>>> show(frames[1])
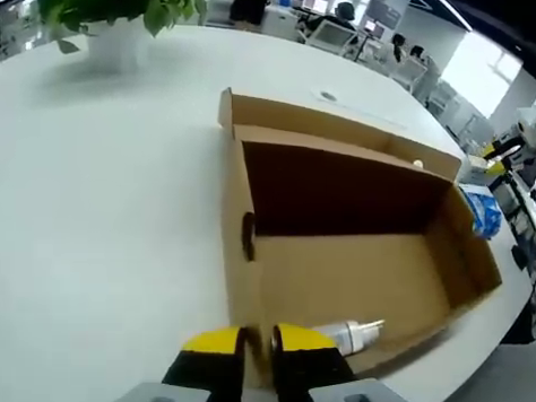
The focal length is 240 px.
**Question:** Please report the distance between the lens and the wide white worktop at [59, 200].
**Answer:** ~7.2 inches

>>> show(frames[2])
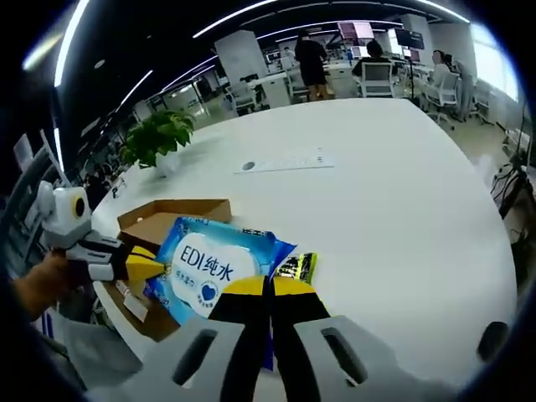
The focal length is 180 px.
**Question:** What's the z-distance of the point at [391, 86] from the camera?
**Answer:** ~62.1 inches

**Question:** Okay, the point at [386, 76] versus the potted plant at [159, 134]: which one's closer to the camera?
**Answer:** the potted plant at [159, 134]

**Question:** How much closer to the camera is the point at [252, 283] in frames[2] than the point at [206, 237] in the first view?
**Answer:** 4.4 inches

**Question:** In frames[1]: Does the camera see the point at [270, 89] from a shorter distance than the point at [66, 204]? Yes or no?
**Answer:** no

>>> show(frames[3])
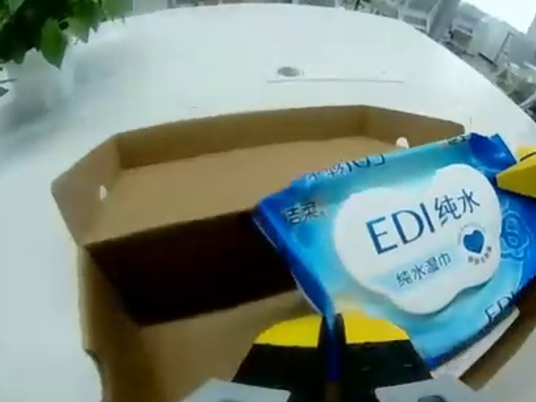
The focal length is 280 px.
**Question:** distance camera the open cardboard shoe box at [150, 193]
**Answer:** ~8.0 inches

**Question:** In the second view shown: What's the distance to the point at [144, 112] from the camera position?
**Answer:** ~180.4 inches

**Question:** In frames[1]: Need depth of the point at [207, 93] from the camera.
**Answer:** ~14.7 inches

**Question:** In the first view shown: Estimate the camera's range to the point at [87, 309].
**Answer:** ~5.3 inches

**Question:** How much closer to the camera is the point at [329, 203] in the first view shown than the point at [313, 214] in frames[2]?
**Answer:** 3.6 inches

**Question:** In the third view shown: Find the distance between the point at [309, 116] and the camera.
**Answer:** ~12.2 inches

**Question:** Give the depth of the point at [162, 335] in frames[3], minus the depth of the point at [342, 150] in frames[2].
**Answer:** -9.8 inches

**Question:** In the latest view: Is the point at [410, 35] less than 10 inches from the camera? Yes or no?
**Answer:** no

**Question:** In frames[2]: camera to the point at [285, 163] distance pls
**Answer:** ~18.8 inches

